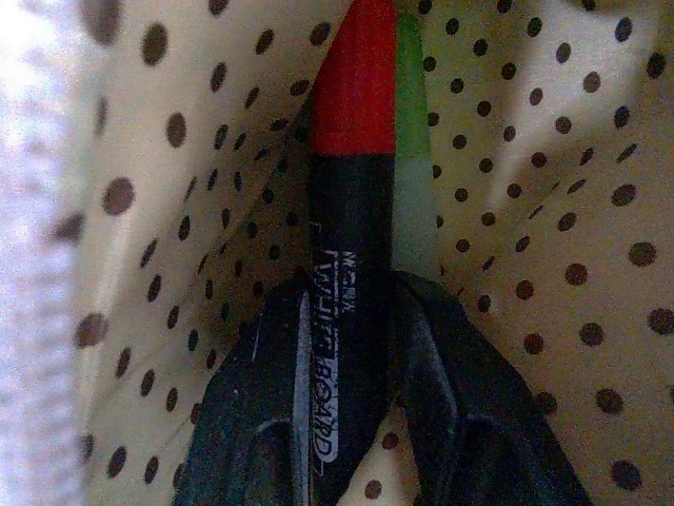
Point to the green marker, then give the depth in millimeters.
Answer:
(413, 179), 111 millimeters

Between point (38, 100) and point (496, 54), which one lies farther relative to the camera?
point (496, 54)

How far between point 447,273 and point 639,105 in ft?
0.189

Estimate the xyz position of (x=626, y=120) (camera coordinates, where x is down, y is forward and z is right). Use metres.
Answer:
(-0.030, 0.092, 0.066)

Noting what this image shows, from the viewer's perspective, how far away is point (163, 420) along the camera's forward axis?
0.254 ft

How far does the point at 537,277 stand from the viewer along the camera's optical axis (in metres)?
0.088

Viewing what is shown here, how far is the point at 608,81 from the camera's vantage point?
94 millimetres

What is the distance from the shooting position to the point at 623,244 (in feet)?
0.253

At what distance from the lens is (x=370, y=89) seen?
0.086 meters

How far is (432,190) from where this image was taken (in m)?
0.112

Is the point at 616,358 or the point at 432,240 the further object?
the point at 432,240

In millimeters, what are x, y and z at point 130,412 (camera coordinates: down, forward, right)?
(27, 69, -34)

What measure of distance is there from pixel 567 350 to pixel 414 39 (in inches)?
3.09

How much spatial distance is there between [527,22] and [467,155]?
0.111ft

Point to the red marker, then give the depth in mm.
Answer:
[350,211], 89 mm

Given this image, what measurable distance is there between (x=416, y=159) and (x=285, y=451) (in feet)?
0.260

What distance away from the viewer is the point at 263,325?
7.4 centimetres

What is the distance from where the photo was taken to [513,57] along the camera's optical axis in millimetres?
102

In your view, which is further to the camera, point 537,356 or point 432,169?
point 432,169
